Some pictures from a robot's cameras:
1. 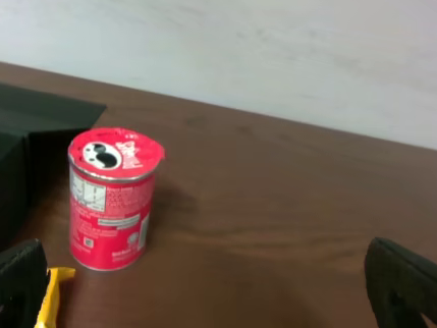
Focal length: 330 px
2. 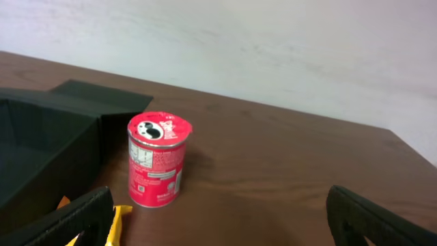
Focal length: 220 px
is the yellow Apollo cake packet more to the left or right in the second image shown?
left
